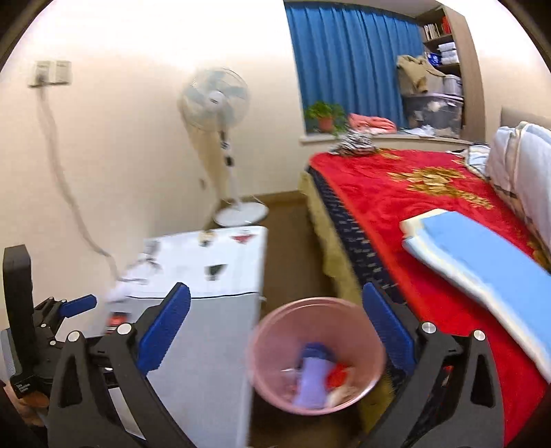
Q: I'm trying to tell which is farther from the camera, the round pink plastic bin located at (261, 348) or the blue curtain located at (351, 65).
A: The blue curtain.
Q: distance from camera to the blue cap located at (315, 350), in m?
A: 0.47 m.
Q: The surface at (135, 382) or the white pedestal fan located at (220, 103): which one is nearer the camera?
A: The surface at (135, 382).
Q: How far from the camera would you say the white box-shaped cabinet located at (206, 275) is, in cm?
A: 54 cm.
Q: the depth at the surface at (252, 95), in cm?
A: 136 cm.
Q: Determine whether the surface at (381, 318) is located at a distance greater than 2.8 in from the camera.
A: Yes.
